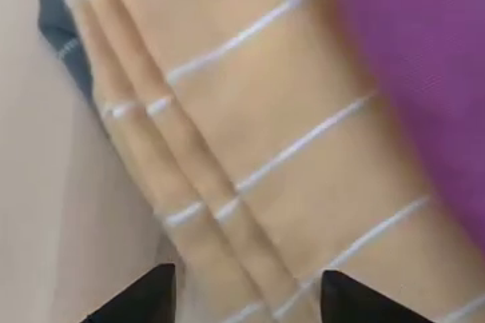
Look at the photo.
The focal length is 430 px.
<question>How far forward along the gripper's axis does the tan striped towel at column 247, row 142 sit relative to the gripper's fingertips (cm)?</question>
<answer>3.0</answer>
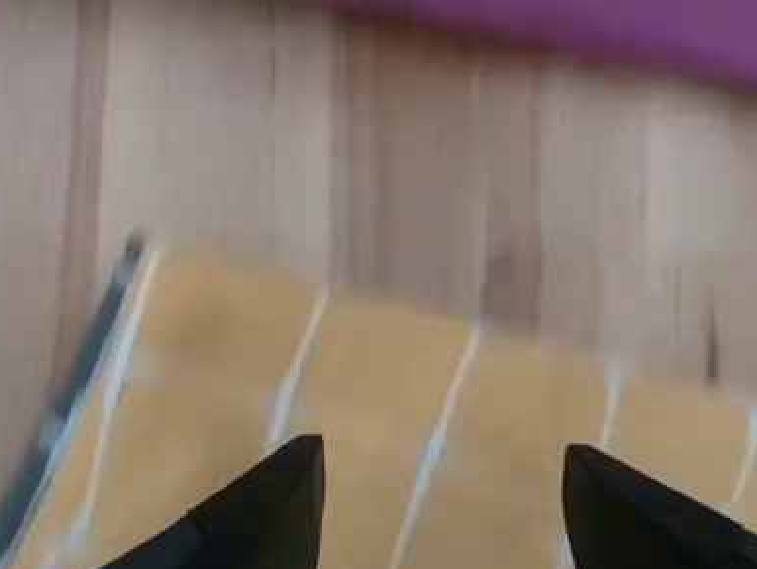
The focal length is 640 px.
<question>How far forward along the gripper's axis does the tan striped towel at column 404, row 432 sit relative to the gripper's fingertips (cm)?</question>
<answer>3.6</answer>
